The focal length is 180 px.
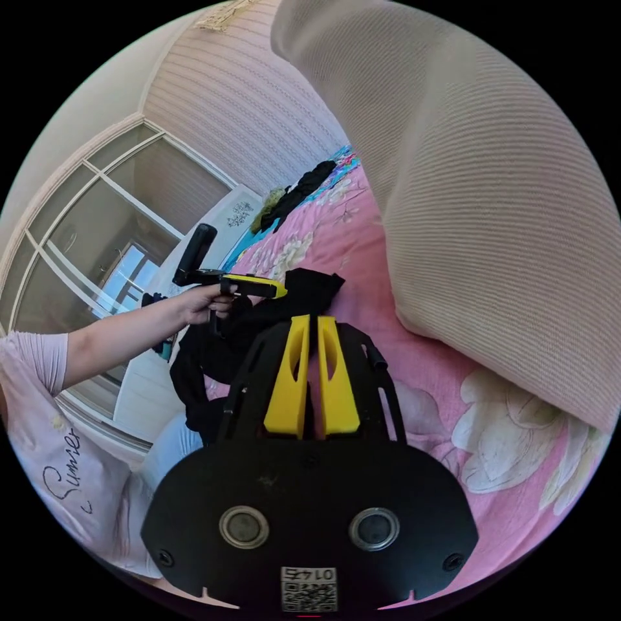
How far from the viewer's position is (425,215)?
0.086 meters

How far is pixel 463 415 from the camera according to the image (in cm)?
8.7

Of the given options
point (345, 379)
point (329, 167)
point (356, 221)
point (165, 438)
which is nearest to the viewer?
point (345, 379)

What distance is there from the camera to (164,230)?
1.448 metres

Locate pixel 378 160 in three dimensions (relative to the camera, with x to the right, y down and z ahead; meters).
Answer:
(0.052, -0.121, 0.105)

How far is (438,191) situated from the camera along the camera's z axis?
0.226 feet

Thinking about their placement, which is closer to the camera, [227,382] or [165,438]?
[227,382]

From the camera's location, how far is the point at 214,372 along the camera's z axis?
41.9 cm

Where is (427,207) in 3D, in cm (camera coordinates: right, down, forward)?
(6.7, -6.3, 8.2)

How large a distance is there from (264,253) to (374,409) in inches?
30.06

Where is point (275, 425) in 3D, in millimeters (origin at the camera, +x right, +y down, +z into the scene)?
(-13, 39, 59)

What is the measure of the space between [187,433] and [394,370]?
2.523 feet

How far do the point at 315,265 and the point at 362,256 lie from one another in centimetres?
11.2

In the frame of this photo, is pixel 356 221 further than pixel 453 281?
Yes

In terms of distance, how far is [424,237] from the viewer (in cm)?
9.4

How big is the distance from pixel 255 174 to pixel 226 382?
7.735ft

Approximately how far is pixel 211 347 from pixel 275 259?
0.340 metres

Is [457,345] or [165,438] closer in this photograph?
[457,345]

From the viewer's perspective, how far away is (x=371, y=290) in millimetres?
205

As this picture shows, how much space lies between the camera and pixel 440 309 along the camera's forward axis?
10.1 centimetres

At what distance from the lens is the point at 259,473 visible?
3.9 centimetres

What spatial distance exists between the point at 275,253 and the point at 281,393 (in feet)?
2.091

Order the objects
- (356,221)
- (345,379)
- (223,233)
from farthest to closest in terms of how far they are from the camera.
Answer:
(223,233)
(356,221)
(345,379)
